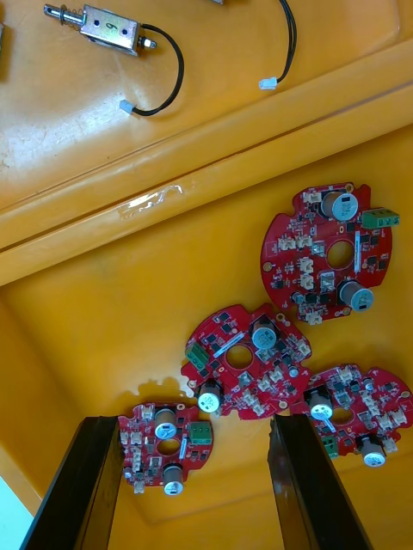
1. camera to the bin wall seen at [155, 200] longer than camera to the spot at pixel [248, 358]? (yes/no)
no
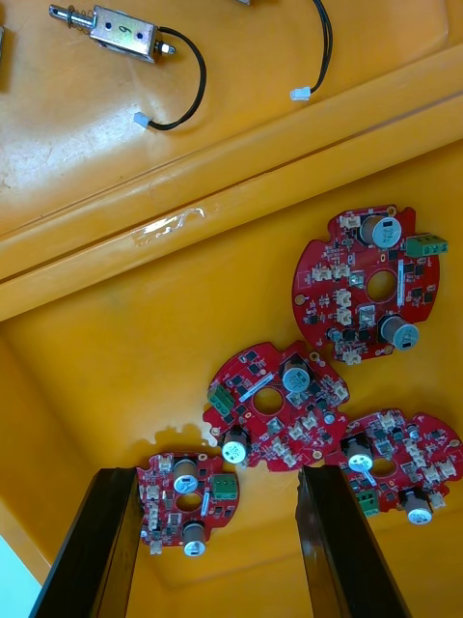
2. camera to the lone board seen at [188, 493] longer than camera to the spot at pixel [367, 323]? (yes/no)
yes
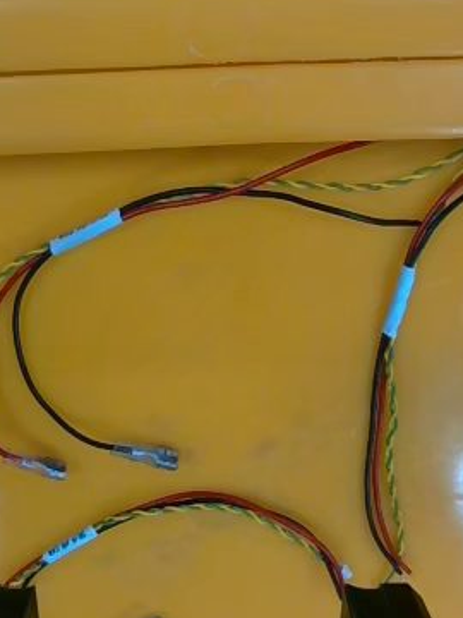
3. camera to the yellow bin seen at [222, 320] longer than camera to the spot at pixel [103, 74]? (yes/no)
yes
